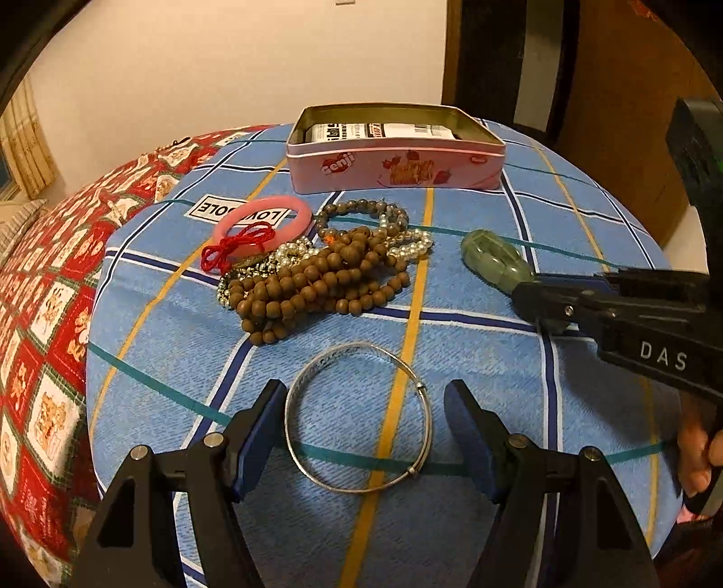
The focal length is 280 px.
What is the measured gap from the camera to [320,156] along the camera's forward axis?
19.7 centimetres

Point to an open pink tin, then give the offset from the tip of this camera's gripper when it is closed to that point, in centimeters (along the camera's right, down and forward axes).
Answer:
(393, 169), offset (2.5, -15.5, 8.2)

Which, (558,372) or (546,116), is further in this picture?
(546,116)

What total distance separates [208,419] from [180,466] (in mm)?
47

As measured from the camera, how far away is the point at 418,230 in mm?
176

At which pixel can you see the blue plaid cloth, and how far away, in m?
(474, 376), 0.122 m

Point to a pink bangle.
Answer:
[262, 222]

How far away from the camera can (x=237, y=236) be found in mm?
160

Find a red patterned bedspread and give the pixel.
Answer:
[40,361]

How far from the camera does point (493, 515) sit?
81mm

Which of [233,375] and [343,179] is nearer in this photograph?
[233,375]

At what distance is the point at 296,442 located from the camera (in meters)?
0.106

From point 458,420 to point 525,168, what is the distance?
0.309 meters

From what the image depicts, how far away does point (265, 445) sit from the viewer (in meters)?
0.083

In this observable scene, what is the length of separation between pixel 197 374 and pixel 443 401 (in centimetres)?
11.9

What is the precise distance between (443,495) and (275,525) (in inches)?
2.64

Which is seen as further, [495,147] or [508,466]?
[495,147]

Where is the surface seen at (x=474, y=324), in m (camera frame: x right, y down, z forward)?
(0.058, 0.007, 0.139)

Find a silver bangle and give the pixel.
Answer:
(357,486)

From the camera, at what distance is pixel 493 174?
0.215 meters

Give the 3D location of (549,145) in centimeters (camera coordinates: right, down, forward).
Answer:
(206.7, -185.1, 217.0)

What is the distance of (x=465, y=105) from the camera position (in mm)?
2101
